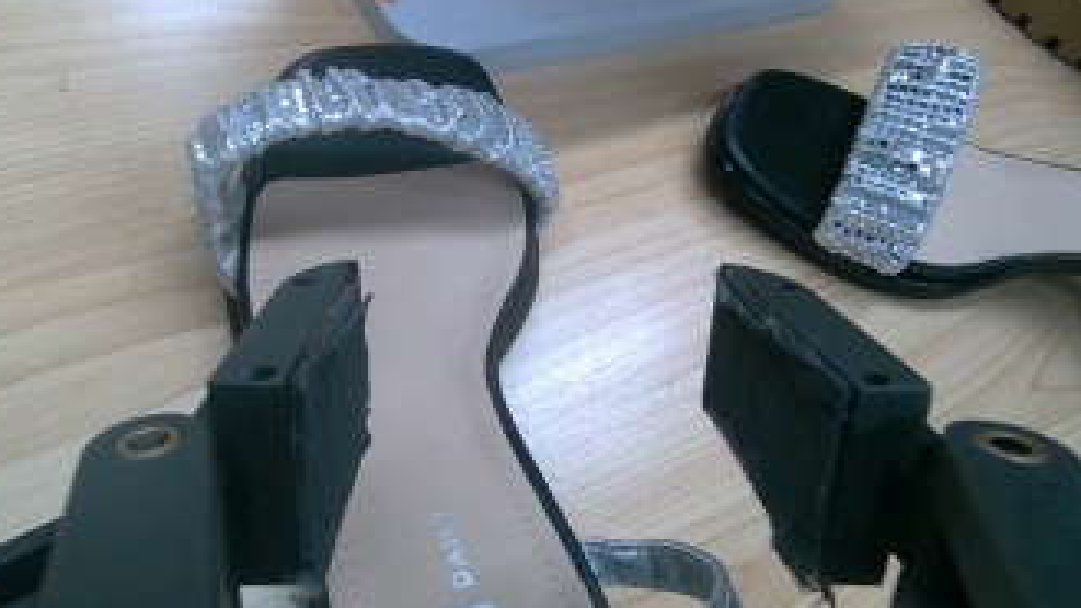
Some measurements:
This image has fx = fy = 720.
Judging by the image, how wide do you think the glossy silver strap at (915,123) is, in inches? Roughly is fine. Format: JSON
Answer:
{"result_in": 1}
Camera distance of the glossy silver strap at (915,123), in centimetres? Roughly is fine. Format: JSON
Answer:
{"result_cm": 23}
